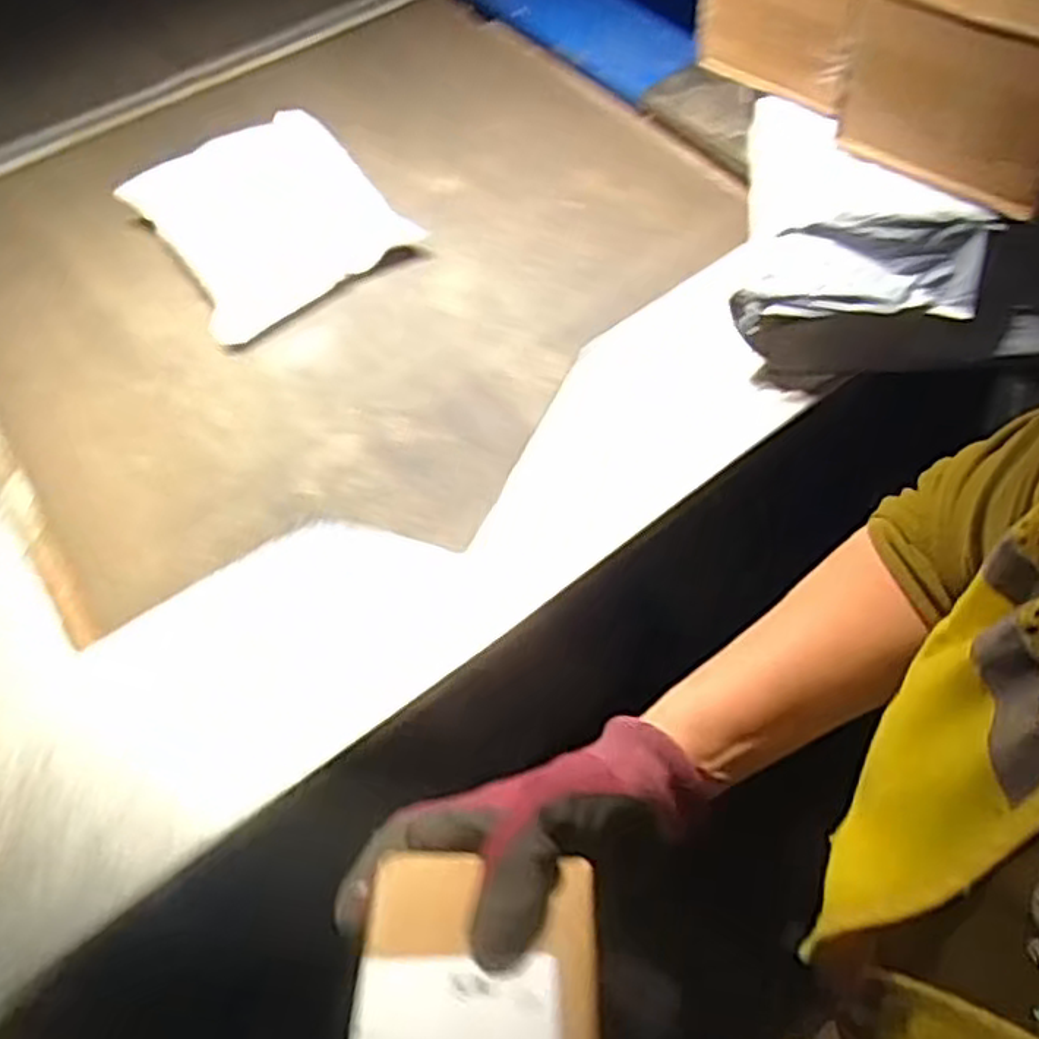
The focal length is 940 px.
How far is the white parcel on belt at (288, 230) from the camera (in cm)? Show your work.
Opposite edges: (215, 341), (419, 225)
Actual size ≈ 20.8 cm
Size in pixels = √((419 − 215)² + (341 − 225)²) = 235 px
Depth = focal length × actual size / size in pixels = 940 × 20.8 / 235 = 83.2 cm
